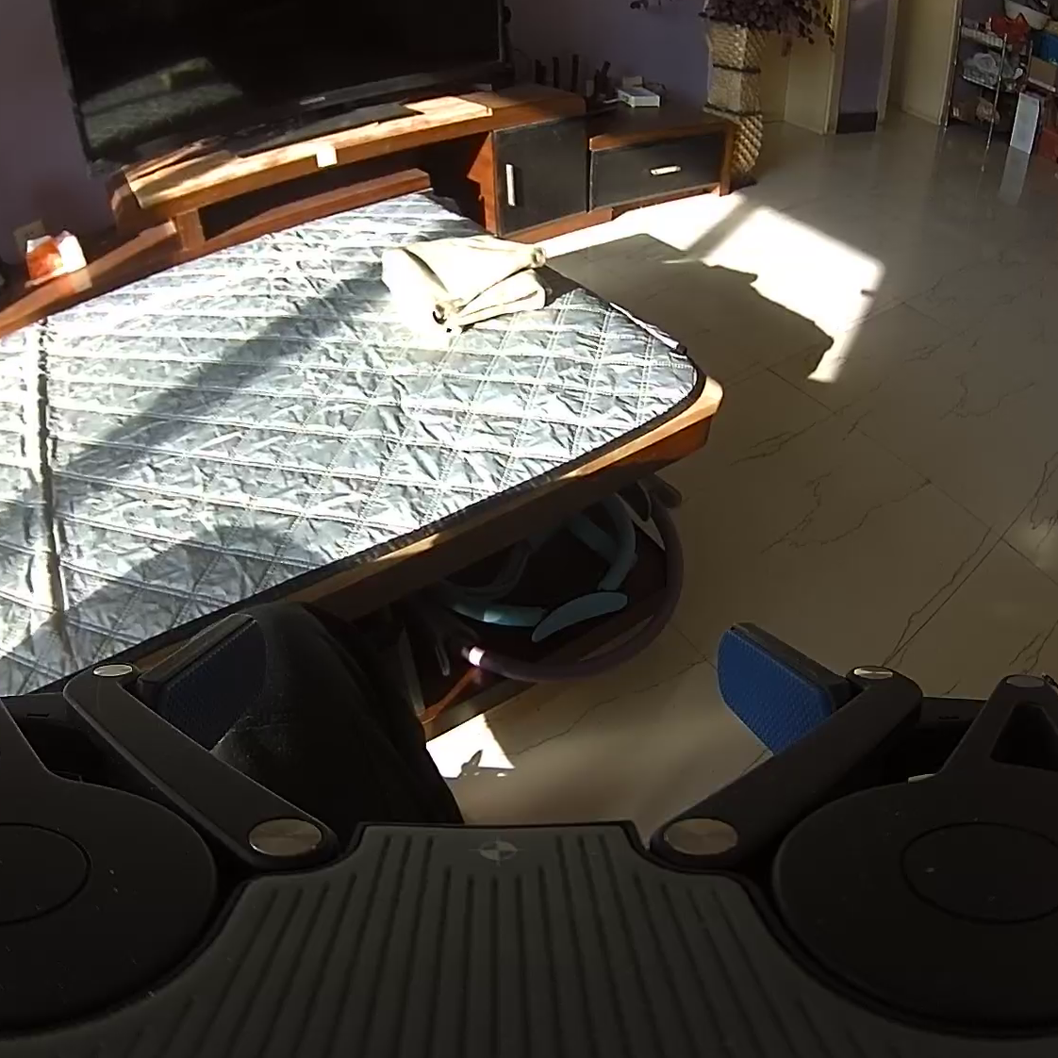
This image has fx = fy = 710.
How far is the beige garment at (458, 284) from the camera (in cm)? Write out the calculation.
True size ≈ 17.1 cm
Endpoints: (390, 290), (538, 278)
Apparent size = √((538 - 390)² + (290 - 278)²) = 148 px
Distance = focal length · true size / apparent size = 710 · 17.1 / 148 = 82.0 cm
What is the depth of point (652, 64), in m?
2.115
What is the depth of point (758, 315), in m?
1.562
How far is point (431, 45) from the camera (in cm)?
150.8
